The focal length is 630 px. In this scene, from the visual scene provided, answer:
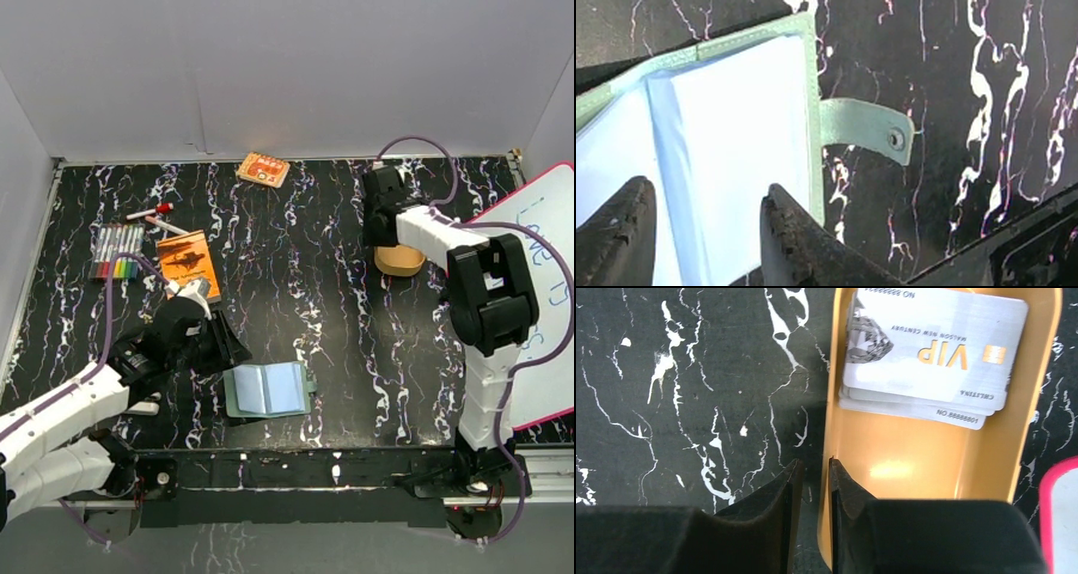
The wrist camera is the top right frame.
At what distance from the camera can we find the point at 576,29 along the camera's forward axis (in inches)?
7.42

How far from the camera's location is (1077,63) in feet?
1.52

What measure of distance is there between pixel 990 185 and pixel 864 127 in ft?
0.55

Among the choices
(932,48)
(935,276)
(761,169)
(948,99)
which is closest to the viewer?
(761,169)

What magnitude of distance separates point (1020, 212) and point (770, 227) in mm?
373

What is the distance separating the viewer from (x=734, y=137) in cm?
23.3

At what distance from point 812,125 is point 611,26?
0.10 metres

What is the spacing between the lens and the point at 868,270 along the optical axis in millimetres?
93

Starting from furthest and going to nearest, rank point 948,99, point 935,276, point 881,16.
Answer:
point 935,276 → point 948,99 → point 881,16

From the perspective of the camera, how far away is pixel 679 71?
8.24 inches

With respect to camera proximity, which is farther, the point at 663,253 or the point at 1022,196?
the point at 1022,196

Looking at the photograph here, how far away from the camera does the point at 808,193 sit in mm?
282

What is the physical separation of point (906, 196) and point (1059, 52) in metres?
0.16

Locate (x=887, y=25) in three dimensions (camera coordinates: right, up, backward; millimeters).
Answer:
(28, 55, -302)

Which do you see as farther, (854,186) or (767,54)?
(854,186)

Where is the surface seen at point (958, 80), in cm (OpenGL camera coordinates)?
(7.0, 3.5, -36.0)

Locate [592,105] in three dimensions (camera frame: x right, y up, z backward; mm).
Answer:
(-75, 12, -192)

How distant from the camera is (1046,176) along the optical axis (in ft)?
1.55

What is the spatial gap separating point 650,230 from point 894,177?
21.9cm

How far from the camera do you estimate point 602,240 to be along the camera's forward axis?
9.8 centimetres

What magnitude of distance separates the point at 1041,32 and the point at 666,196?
11.09 inches

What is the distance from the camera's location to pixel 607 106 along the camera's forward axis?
0.642 feet
